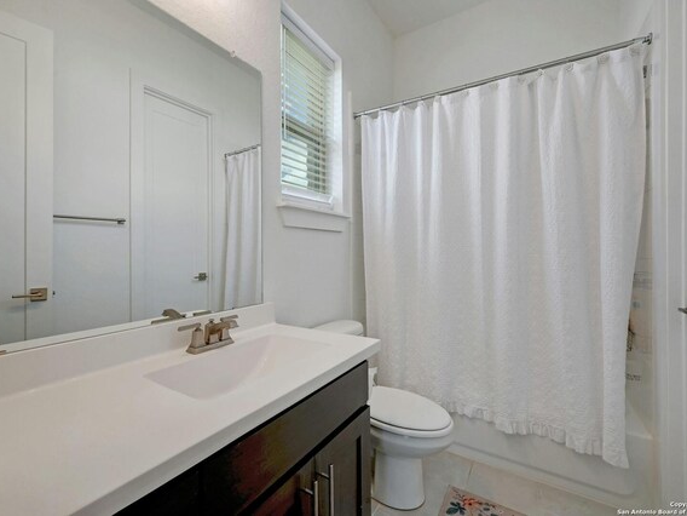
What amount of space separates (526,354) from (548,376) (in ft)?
0.41

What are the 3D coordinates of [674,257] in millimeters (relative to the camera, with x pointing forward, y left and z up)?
(1171, -1197, 2)

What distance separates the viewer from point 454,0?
2081 mm

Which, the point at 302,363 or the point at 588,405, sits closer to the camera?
the point at 302,363

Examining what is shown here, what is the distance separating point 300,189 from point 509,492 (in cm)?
177

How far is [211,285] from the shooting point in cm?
107

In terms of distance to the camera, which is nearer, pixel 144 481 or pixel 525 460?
pixel 144 481

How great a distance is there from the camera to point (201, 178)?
104 centimetres

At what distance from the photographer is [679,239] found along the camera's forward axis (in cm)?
116

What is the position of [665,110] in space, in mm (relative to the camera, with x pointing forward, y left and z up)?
(1188, -1183, 540)

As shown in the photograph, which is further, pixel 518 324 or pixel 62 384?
pixel 518 324

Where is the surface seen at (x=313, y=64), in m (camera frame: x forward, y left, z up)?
(1.70, 0.16, 1.05)

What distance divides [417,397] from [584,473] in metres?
0.83

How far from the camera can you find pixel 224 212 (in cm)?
111

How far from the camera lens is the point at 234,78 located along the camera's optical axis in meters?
1.15

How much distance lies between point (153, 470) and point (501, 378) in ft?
5.27

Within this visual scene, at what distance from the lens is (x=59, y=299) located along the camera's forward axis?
723mm

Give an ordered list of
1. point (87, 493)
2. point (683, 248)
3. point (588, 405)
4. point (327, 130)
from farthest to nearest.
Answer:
1. point (327, 130)
2. point (588, 405)
3. point (683, 248)
4. point (87, 493)

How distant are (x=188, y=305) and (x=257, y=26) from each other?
1128mm

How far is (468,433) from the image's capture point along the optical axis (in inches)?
67.8

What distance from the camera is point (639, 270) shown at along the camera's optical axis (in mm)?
1469

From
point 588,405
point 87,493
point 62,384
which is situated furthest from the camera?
point 588,405

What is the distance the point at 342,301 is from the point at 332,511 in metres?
1.14
